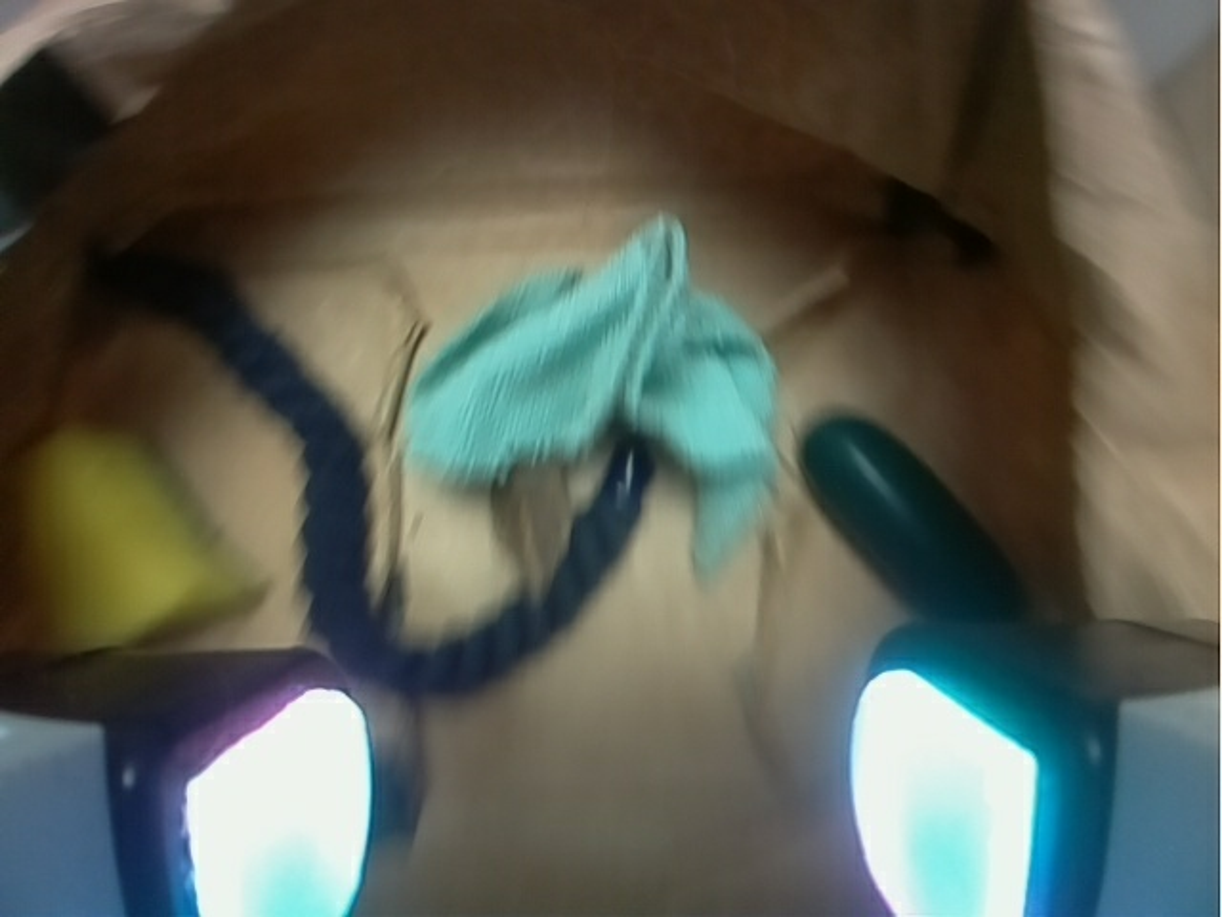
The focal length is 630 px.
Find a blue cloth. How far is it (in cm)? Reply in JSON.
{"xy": [602, 375], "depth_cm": 14.9}
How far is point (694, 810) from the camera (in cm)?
16.7
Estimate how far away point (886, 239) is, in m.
0.184
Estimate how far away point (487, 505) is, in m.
0.180
